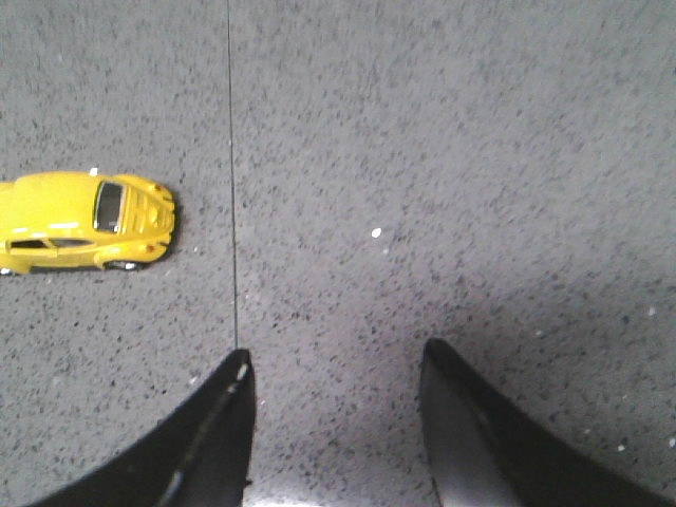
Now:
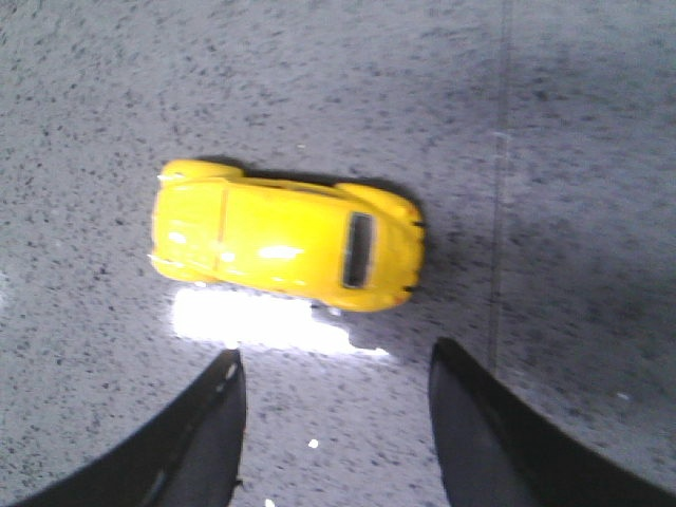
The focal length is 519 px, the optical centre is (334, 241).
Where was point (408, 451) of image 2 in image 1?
[174, 378]
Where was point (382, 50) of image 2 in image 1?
[149, 105]
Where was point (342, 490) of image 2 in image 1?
[120, 428]
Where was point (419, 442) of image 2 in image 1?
[183, 368]
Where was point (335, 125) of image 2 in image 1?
[117, 154]
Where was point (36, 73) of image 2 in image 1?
out of view
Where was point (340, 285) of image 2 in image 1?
[95, 229]
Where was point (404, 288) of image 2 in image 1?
[160, 243]
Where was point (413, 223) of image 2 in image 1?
[165, 199]
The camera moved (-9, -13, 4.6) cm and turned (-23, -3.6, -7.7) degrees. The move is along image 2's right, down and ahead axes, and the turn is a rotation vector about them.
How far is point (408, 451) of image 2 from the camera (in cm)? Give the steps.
In image 1: (174, 378)
Lens distortion: small
Corrected for the turn = (174, 378) rotated by (23, 3.6, 7.7) degrees = (209, 146)
Shift in y = 146 - 451 = -305 px
Pixels from centre = 146 - 241 = -95 px
Depth = (focal length * move down - pixels from centre * move ahead) / shift = (519 * (-13) - (-95) * 4.6) / (-305) = (-6747 - (-437)) / (-305) = -6310 / (-305) = 20.7 cm
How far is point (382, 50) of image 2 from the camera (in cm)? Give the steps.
In image 1: (149, 105)
Lens distortion: small
Corrected for the turn = (149, 105) rotated by (23, 3.6, 7.7) degrees = (187, -182)
Shift in y = -182 - 50 = -232 px
Pixels from centre = -182 - 241 = -423 px
Depth = (focal length * move down - pixels from centre * move ahead) / shift = (519 * (-13) - (-423) * 4.6) / (-232) = (-6747 - (-1945.8)) / (-232) = -4801.2 / (-232) = 20.7 cm
